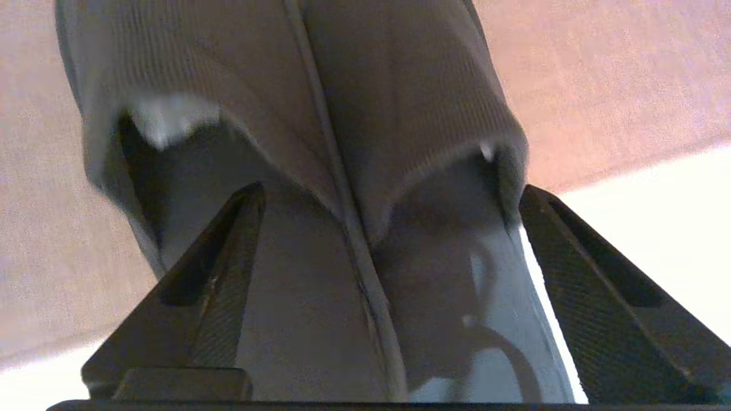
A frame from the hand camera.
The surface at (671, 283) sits 22.1 centimetres from the camera.
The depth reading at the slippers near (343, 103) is 17.5 centimetres.
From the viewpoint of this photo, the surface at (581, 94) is 22.9 centimetres away.
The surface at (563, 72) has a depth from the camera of 22.9 centimetres.
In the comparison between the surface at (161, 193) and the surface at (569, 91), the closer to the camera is the surface at (161, 193).
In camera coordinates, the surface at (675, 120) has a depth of 24.2 centimetres.
